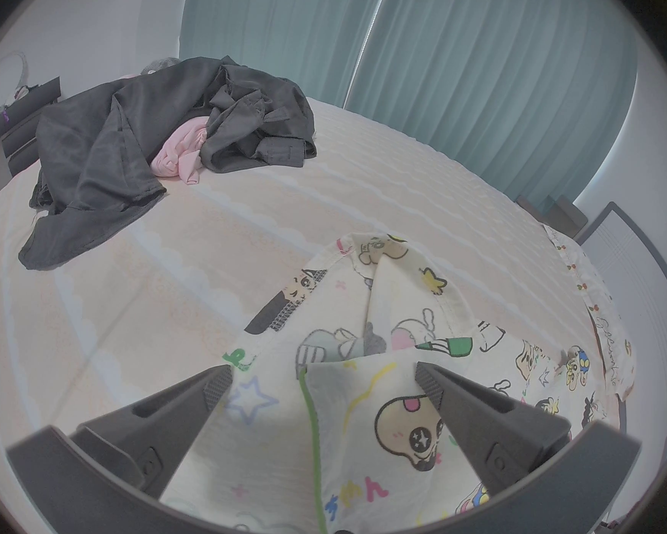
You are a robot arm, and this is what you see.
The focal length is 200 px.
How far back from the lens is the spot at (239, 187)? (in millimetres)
about 188 mm

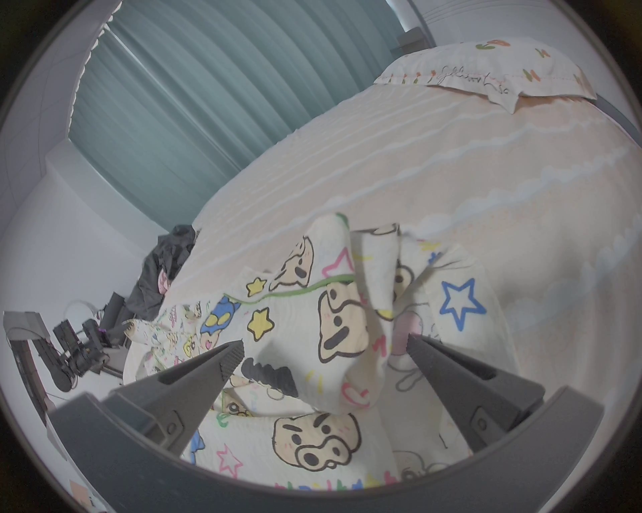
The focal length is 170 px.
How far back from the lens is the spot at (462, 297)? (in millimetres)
about 74 mm

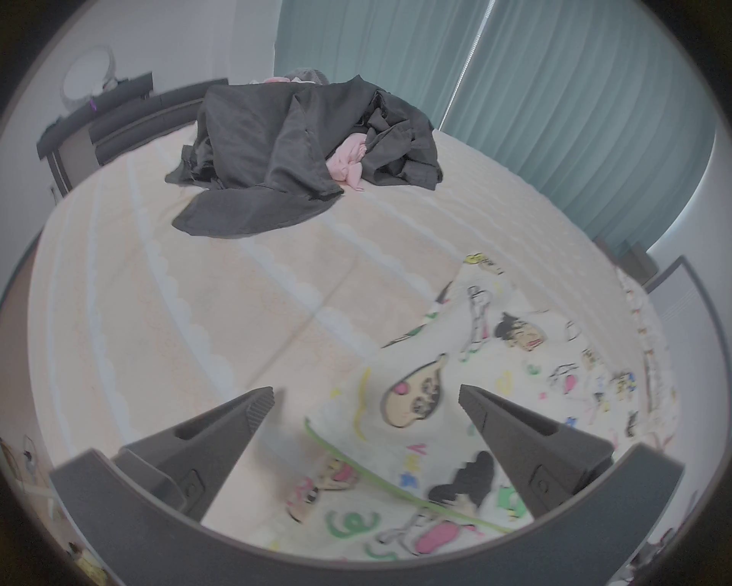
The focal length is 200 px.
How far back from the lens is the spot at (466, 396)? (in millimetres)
about 84 mm

